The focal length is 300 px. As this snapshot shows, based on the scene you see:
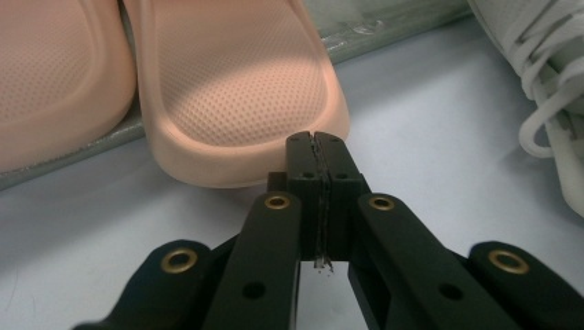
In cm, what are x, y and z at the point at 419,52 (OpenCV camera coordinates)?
(8.8, -7.6, 20.2)

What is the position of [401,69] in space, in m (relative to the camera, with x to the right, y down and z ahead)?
(0.072, -0.062, 0.192)

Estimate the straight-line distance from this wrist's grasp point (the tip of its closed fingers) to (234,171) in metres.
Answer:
0.032

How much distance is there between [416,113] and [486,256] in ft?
0.416

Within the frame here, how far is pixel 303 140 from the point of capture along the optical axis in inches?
4.01

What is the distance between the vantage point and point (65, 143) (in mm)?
121

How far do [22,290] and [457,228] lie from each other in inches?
7.20

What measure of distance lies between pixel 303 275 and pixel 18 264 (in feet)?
0.376

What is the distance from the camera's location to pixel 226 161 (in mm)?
115

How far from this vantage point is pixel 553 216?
0.470 feet

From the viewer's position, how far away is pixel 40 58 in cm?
12.3

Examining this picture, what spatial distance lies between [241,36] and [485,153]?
142mm

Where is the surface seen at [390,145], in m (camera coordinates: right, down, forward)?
(0.054, -0.010, 0.160)

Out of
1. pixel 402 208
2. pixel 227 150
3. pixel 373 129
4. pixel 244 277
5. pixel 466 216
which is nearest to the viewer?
pixel 244 277

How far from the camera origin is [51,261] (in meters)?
0.120

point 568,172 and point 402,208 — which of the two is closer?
point 402,208

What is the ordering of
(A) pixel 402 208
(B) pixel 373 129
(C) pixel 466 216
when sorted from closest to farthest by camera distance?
(A) pixel 402 208 < (C) pixel 466 216 < (B) pixel 373 129

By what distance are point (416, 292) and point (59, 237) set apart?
14.1 centimetres

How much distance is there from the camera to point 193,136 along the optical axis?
0.386ft

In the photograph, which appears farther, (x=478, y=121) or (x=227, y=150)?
(x=478, y=121)

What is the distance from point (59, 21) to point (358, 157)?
0.527 feet

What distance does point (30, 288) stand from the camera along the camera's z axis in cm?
11.5

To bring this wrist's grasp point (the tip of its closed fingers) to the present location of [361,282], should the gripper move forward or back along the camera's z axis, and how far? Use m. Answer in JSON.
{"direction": "back", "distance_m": 0.037}

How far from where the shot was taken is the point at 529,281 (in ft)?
0.180

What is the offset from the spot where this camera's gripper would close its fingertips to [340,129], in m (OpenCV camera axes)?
(0.011, -0.021, 0.015)

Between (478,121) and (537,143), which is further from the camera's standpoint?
(478,121)

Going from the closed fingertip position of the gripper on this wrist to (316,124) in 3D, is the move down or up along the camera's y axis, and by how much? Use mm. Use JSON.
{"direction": "up", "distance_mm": 22}
